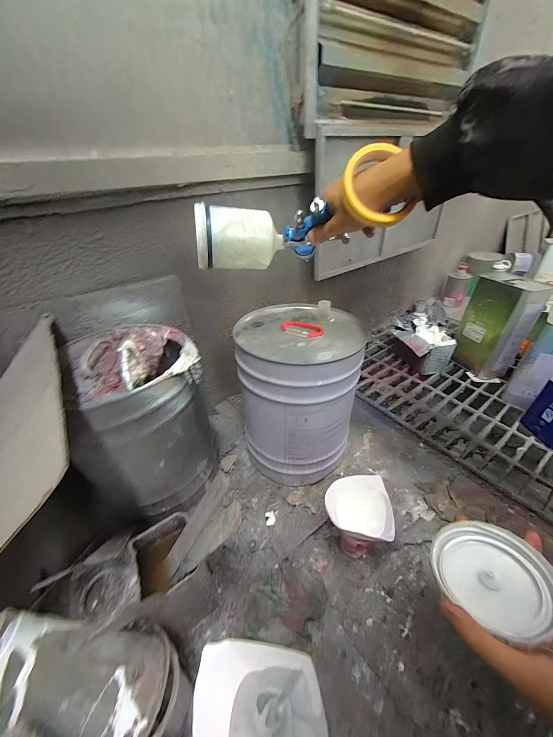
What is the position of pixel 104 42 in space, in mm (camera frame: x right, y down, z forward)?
(-263, -497, 405)

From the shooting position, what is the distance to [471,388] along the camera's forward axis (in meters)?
0.859

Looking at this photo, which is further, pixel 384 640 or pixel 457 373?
pixel 457 373

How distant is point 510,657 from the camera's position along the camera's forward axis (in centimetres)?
20.7

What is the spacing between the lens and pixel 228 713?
0.852ft

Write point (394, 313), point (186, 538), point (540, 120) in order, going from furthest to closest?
point (394, 313) > point (186, 538) > point (540, 120)

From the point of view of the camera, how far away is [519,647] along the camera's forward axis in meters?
0.212

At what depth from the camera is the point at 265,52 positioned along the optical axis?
0.520 meters

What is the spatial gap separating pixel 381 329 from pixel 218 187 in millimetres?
873

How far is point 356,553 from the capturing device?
504mm

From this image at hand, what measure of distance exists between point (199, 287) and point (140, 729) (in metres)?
0.679

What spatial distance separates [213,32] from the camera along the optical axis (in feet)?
1.547

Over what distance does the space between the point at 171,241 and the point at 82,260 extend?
0.565 feet

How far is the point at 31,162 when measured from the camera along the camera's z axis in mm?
403

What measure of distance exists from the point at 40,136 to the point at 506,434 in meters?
1.143

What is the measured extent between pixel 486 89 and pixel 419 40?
0.774 metres

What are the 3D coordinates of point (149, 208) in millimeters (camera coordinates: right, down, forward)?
(-250, -315, 521)

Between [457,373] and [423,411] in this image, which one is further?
[457,373]

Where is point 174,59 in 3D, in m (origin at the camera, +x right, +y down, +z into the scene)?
(-0.177, -0.536, 0.461)

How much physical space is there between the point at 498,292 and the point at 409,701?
926mm

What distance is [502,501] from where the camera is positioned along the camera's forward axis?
1.860 ft

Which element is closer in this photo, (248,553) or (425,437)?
(248,553)

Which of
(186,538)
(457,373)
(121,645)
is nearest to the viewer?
(121,645)
